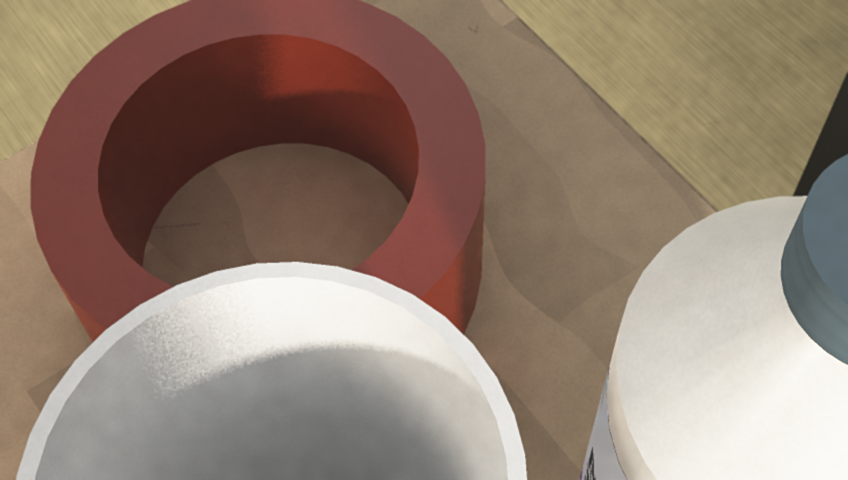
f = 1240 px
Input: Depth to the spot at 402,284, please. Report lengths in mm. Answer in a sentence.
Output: Measured from the camera, the spot at 402,284 is 275 mm away.
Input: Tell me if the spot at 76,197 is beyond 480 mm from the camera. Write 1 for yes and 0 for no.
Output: 0
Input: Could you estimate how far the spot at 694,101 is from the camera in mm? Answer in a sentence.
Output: The camera sees the spot at 694,101 at a depth of 1130 mm.
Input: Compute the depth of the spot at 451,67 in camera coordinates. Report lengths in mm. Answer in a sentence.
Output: The picture puts the spot at 451,67 at a depth of 305 mm.
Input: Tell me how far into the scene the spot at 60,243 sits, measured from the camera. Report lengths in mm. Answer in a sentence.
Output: The spot at 60,243 has a depth from the camera of 282 mm.
